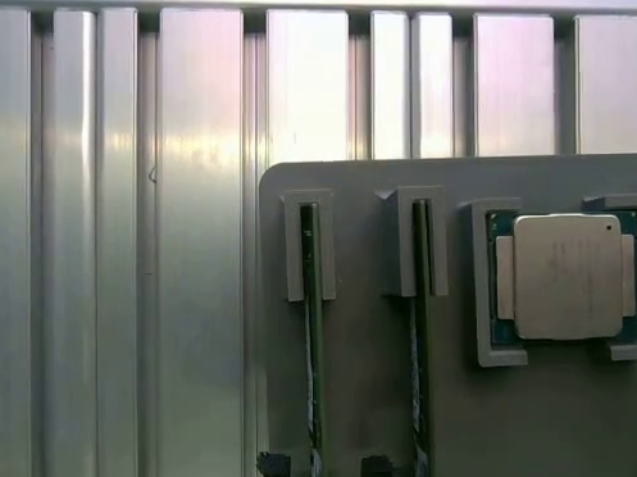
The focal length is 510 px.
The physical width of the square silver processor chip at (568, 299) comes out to 3.8 centimeters.
